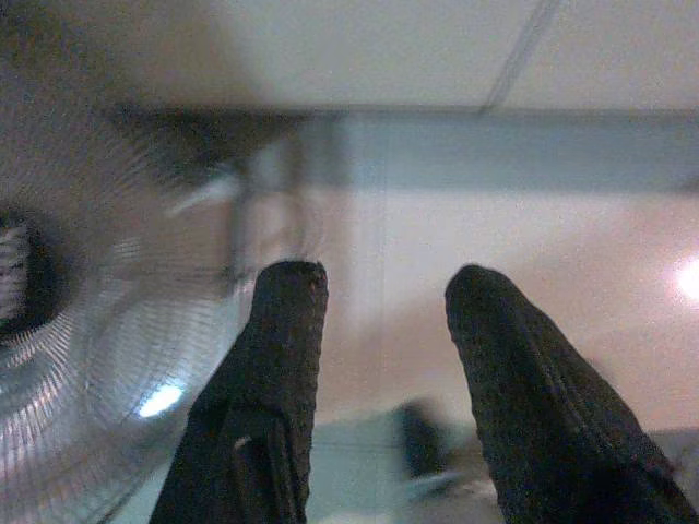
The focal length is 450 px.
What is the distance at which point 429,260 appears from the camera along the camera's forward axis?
65.6cm

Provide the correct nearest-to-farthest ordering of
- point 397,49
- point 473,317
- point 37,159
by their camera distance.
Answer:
point 473,317, point 37,159, point 397,49

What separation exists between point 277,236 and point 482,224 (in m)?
0.31

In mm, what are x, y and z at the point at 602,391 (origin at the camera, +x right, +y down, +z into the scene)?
(37, 19, 65)

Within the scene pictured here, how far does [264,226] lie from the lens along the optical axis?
0.67 metres

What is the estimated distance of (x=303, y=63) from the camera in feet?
1.53

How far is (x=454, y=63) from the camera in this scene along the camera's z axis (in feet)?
1.46

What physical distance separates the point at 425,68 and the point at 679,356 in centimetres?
54.7

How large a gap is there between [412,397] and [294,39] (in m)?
0.48

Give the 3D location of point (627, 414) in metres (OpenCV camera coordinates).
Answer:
(0.040, 0.022, 0.063)

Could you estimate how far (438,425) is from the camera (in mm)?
624

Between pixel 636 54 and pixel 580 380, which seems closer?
pixel 580 380

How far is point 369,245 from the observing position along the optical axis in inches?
26.03

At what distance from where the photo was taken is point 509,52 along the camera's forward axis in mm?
422

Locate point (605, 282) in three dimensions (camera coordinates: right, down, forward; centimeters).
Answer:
(37.3, 2.8, 64.6)

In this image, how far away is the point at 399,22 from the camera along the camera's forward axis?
39.0 centimetres

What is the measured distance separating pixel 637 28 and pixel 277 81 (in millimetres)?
358

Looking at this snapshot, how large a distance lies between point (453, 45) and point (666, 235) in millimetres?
472

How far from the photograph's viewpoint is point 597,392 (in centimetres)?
6.4

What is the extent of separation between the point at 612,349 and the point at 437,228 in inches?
12.07

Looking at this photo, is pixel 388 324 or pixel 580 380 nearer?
pixel 580 380

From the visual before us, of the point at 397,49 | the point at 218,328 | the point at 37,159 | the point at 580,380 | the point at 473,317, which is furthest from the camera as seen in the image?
the point at 218,328

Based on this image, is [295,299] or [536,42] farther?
[536,42]
